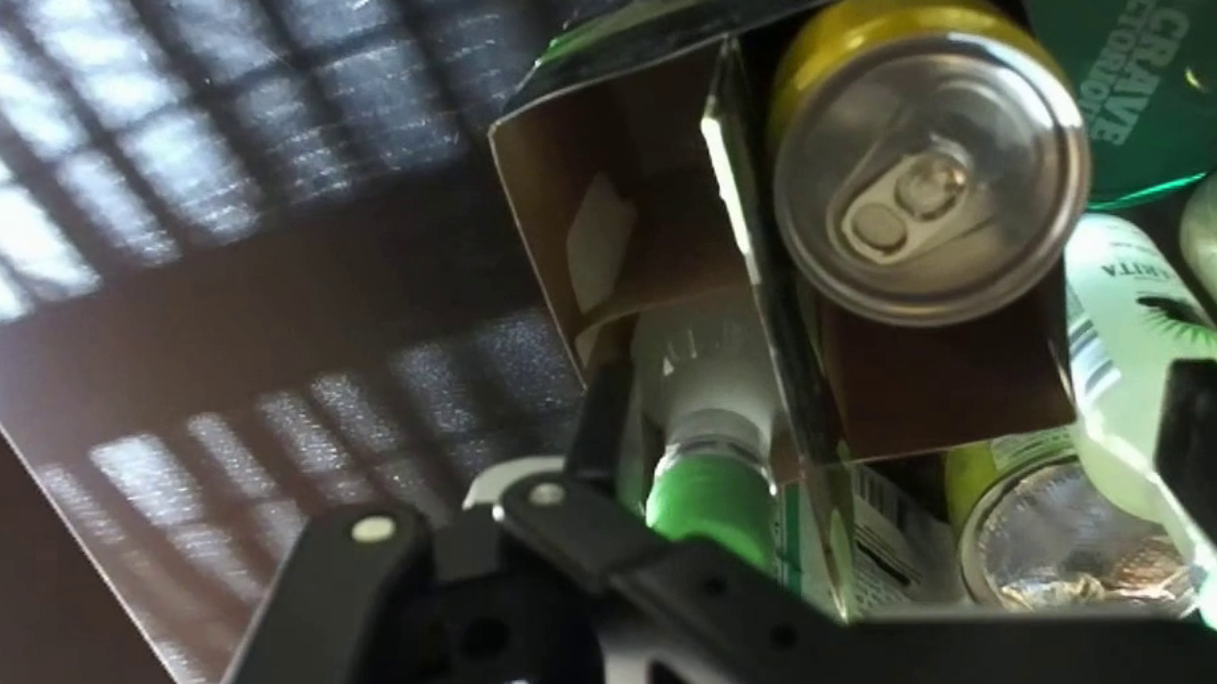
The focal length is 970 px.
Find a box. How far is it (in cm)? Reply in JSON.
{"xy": [659, 158], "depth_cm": 30.8}
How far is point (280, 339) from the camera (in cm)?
36.2
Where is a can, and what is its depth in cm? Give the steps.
Pixel: (925, 118)
Endpoints: (773, 169), (1083, 135)
Size in the image = sqrt((1083 - 773)^2 + (169 - 135)^2) = 312 px
Actual size ≈ 5.2 cm
Distance = focal length * actual size / size in the image = 970 * 5.2 / 312 = 16.2 cm
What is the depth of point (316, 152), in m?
0.326
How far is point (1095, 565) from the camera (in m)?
0.316
